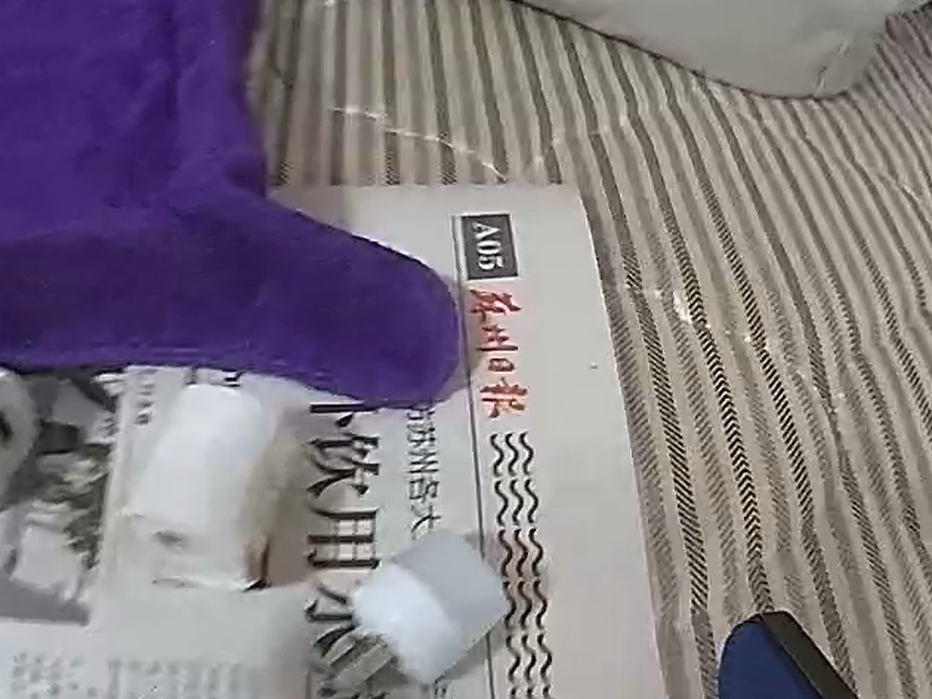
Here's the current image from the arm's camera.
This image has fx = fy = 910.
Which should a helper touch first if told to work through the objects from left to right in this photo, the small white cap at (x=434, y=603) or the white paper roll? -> The white paper roll
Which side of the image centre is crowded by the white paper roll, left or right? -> Left
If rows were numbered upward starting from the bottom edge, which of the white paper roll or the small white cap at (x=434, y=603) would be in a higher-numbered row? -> The white paper roll
